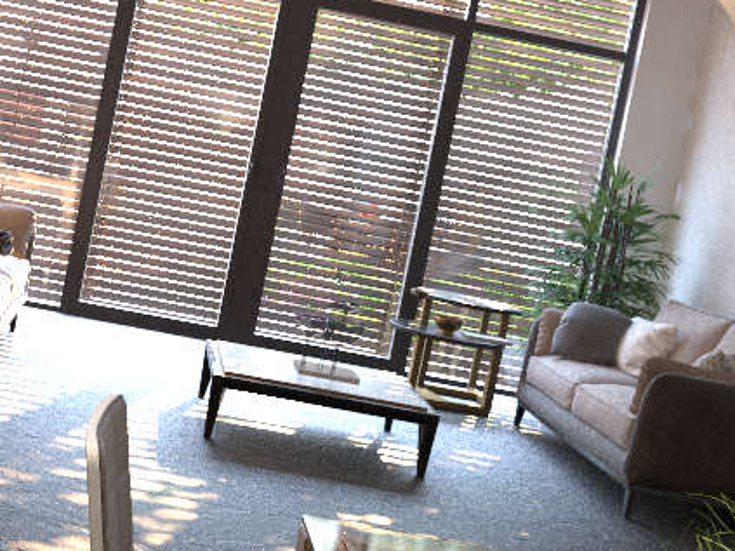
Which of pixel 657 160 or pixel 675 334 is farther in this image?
pixel 657 160

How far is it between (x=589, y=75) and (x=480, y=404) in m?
2.39

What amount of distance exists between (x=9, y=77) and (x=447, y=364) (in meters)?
3.50

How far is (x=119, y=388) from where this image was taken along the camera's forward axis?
769 centimetres

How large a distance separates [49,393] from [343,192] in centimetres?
357

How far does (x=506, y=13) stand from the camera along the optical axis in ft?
33.9

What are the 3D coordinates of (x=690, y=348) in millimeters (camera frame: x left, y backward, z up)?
(-1723, -8371, -387)

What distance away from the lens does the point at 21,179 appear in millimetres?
10006

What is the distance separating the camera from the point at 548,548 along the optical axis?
614cm

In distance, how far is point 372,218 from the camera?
33.9 ft

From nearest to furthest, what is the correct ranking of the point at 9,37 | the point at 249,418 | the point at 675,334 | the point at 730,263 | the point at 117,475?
the point at 117,475 → the point at 249,418 → the point at 675,334 → the point at 730,263 → the point at 9,37

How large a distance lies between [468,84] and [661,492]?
13.2ft

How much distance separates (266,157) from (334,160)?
464 millimetres

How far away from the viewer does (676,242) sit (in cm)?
1025

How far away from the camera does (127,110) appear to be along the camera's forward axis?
10.1m

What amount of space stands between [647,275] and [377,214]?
185cm

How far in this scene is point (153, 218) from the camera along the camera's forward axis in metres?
10.1

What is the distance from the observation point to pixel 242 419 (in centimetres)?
754

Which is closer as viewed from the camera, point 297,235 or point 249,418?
point 249,418

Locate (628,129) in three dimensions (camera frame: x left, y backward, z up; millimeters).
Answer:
(-1731, -10334, 975)

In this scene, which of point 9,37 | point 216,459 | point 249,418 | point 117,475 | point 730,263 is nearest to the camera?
point 117,475

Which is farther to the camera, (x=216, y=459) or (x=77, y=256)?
(x=77, y=256)

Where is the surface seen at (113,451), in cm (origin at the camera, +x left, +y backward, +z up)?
(37, -222, -25)
